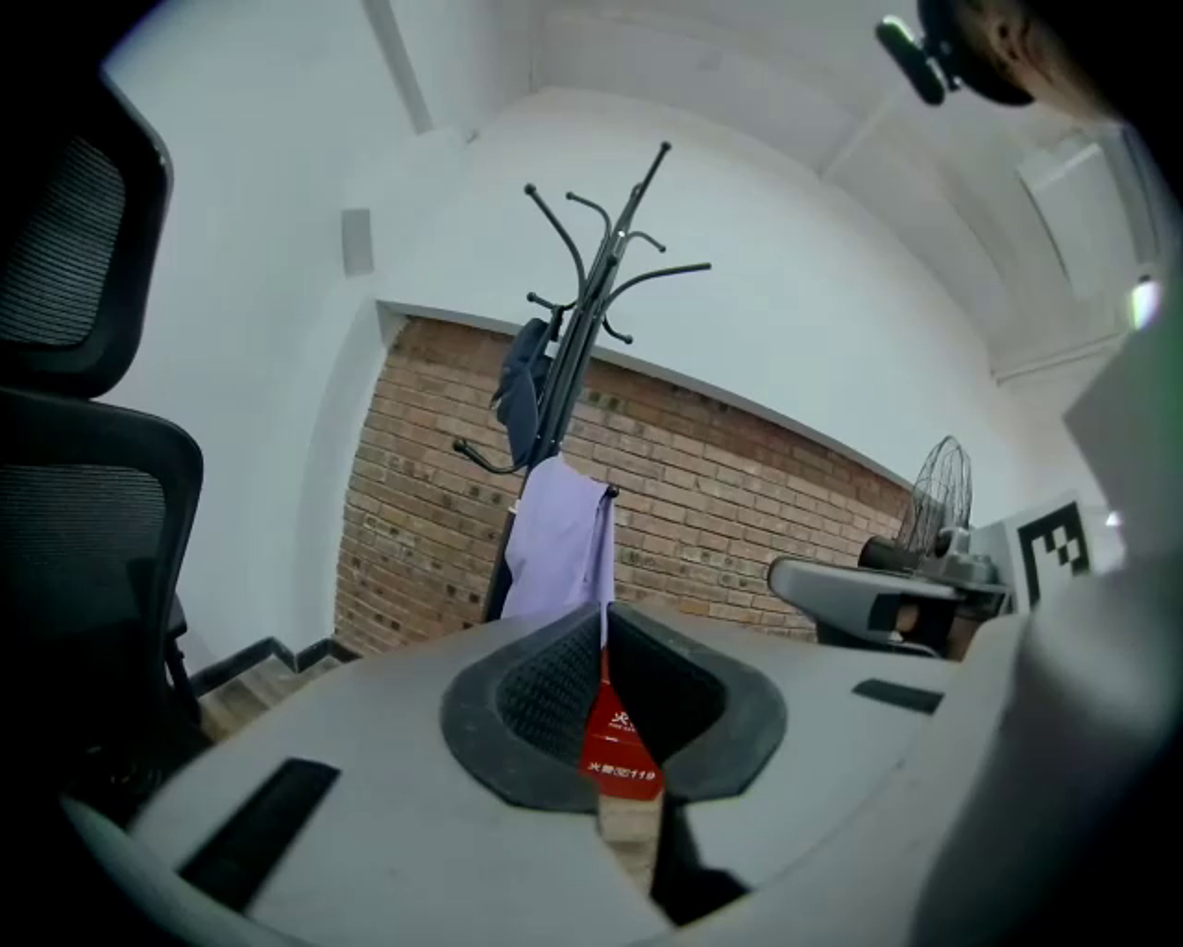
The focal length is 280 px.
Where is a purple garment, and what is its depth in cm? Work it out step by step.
Pixel: (564, 531)
Opposite edges: (511, 537), (612, 537)
Apparent size = 612 − 511 = 101 px
Actual size ≈ 15.3 cm
Distance from the camera = focal length × actual size / apparent size = 280 × 15.3 / 101 = 42.4 cm
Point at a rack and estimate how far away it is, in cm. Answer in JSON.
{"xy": [597, 291], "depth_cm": 41.3}
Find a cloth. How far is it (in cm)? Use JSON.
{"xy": [527, 367], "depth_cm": 42.4}
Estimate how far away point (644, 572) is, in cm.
88.1
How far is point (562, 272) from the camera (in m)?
0.748
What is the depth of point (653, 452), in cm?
89.9
